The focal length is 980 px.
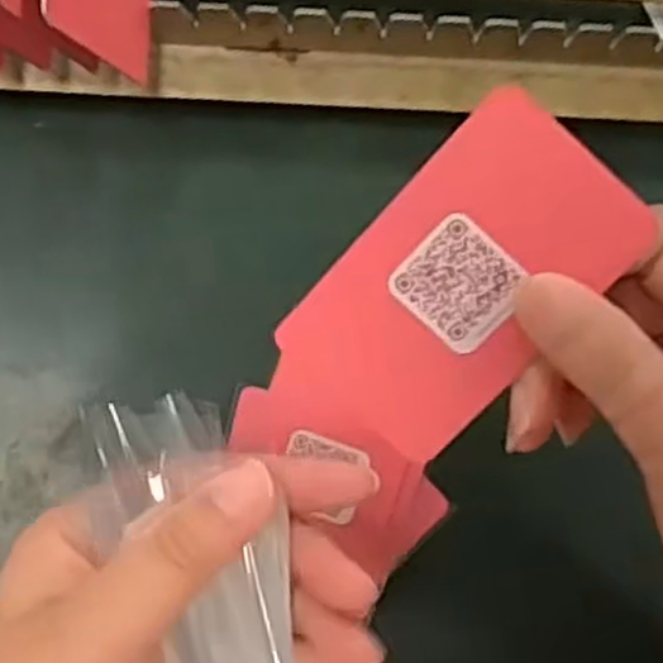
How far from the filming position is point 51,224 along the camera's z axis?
33.9cm

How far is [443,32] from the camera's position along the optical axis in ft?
1.06

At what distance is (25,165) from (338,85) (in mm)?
111

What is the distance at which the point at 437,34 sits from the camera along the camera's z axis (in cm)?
32.3

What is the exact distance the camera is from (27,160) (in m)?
0.34

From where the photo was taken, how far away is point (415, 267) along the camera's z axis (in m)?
0.25

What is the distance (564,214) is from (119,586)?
0.14 meters

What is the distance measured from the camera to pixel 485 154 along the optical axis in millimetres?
243

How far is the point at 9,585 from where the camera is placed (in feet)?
0.78

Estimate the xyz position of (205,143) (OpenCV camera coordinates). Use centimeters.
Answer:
(-4.5, -6.5, 34.6)

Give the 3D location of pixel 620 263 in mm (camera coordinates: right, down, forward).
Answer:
(70, -16, 248)

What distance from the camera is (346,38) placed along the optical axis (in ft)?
1.05

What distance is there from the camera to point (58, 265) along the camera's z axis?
339mm

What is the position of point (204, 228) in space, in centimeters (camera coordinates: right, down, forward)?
(-4.6, -3.6, 34.8)
